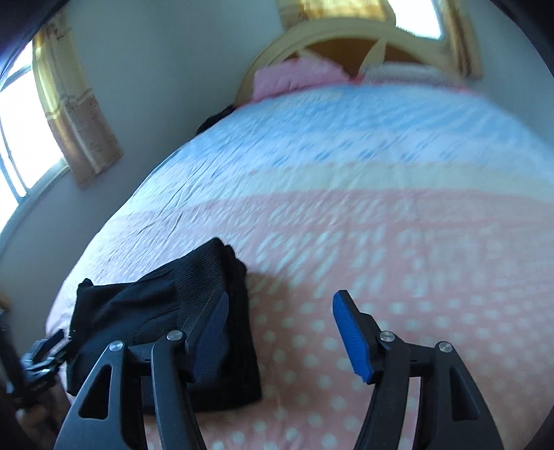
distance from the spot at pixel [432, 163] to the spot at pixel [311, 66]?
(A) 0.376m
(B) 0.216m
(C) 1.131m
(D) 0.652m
C

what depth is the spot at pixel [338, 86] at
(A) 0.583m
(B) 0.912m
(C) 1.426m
B

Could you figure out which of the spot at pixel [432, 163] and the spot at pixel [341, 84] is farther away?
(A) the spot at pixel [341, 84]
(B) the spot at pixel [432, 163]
A

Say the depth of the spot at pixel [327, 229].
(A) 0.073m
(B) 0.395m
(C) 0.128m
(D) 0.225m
D

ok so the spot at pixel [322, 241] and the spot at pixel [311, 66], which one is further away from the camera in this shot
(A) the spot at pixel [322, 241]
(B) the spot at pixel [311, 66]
B

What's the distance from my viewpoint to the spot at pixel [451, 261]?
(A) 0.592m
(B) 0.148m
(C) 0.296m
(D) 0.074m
B

